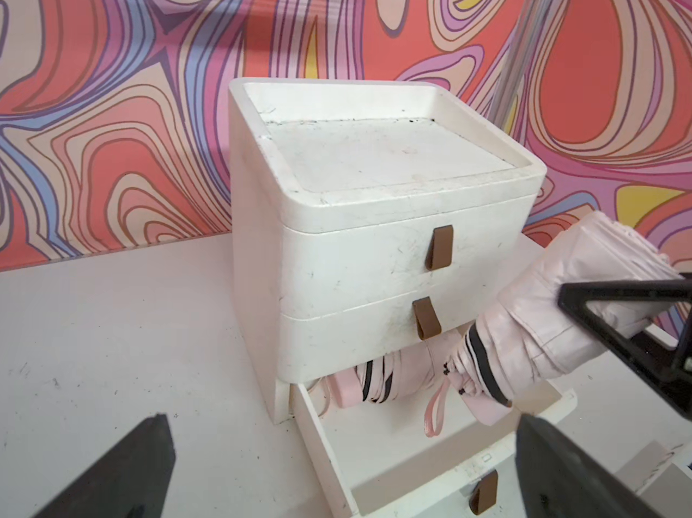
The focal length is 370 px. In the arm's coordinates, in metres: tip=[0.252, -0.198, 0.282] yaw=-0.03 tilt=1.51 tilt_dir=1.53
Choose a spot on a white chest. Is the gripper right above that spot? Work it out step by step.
White chest: pixel (353, 260)
Where the gripper would land: below the image
Error right in the image ~ 0.017 m
Error up in the image ~ 0.168 m
Image right, in the arm's axes = (cos(yaw), sin(yaw)) = (cos(-0.03), sin(-0.03)) = (1.000, -0.030)
Image up, in the arm's axes = (-sin(yaw), cos(yaw)) = (0.030, 1.000)
Move = error right * image right + error up * image up = 0.017 * (1.000, -0.030) + 0.168 * (0.030, 1.000) = (0.022, 0.167) m
Goal = tip + move = (0.252, -0.198) + (0.022, 0.167) = (0.274, -0.031) m
Length of the move = sqrt(0.022**2 + 0.167**2) = 0.168 m
Lined up (within 0.02 m)? 0.168 >= 0.02, so no
